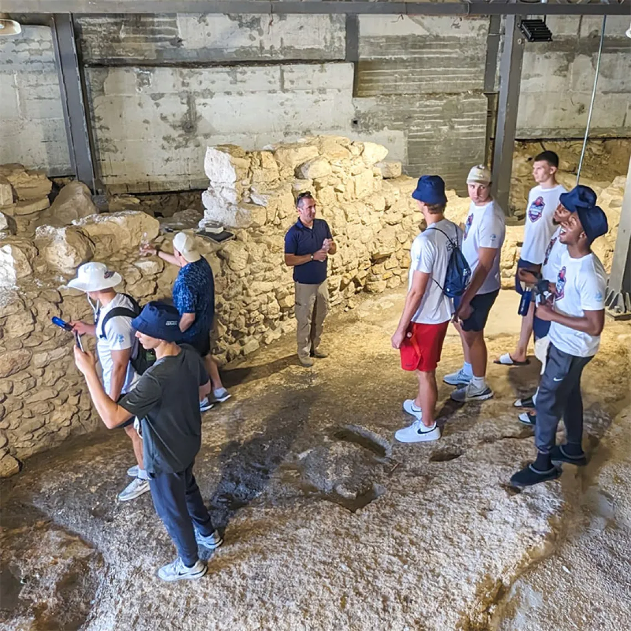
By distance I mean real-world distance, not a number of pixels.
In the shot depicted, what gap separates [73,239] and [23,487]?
6.17 ft

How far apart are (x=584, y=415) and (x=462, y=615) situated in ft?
7.29

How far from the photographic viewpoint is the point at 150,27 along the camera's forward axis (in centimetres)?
920

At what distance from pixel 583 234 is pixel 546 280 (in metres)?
0.45

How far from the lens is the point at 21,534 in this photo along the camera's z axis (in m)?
3.81

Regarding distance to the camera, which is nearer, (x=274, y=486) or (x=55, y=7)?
(x=274, y=486)

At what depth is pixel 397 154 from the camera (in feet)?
35.8

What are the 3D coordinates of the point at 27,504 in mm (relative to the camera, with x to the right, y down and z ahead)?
(-1956, 1286, 4105)

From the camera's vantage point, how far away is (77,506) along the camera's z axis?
3.99 metres

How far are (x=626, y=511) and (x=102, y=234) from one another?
4.30 m

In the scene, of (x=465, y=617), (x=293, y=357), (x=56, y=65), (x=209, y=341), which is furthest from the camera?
(x=56, y=65)

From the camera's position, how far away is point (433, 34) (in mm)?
10383

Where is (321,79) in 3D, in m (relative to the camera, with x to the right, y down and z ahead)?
(0.10, -3.95, 10.12)

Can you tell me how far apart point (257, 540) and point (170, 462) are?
2.71 ft

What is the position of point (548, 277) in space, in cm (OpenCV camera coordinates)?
(176, -29, 457)

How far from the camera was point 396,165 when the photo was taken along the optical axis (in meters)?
8.05

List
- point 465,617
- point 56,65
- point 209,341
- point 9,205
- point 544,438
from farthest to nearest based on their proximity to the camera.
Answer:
point 56,65 → point 9,205 → point 209,341 → point 544,438 → point 465,617

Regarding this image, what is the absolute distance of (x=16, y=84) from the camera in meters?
8.94

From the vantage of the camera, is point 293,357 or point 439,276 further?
point 293,357

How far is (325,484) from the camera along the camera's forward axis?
403 cm

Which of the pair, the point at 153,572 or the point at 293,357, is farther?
the point at 293,357

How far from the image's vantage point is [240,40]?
31.5 feet

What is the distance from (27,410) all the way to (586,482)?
4.02 metres
